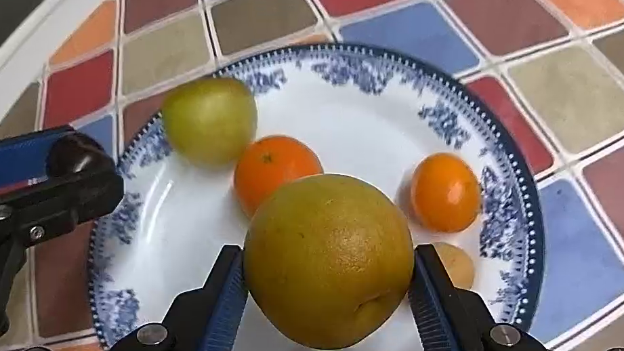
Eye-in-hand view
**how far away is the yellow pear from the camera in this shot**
Depth: 95 mm.

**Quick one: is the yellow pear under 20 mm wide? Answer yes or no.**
No

